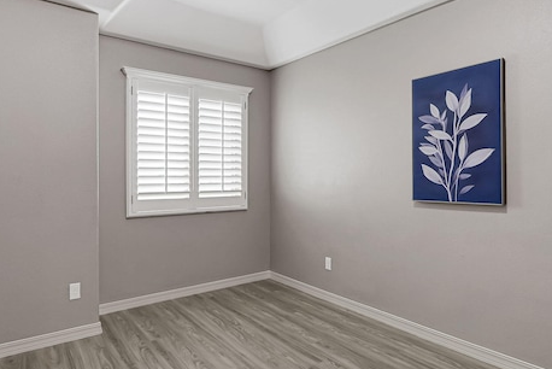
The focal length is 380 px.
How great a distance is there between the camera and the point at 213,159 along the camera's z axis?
4009 mm

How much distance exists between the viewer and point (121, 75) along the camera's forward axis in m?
3.43

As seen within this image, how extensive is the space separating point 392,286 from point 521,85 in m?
1.77

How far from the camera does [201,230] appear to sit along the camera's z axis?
13.1 feet

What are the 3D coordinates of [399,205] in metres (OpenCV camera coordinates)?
(1.01, 0.17, 3.11)

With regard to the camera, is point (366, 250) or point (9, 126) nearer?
point (9, 126)

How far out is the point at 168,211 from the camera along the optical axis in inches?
147

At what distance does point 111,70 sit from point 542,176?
3.43 m

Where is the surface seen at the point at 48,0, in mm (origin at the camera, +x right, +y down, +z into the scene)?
(-1662, -1345, 2656)

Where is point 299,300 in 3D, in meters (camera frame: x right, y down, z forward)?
(0.23, 1.15, 3.80)

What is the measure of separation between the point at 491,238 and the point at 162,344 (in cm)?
243

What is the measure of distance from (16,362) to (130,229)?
1344mm

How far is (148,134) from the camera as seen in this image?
11.7 ft

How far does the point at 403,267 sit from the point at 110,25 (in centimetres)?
323

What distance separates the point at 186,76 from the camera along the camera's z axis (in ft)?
12.4

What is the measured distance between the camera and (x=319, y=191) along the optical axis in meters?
3.87

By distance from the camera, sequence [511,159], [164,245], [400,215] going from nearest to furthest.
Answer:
[511,159] < [400,215] < [164,245]

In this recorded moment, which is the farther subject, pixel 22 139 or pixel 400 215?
pixel 400 215

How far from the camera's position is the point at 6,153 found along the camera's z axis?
101 inches

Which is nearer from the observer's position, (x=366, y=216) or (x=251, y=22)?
(x=366, y=216)

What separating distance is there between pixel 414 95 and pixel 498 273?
4.53 feet

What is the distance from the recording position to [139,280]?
362cm

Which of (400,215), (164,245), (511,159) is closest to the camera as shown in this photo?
(511,159)
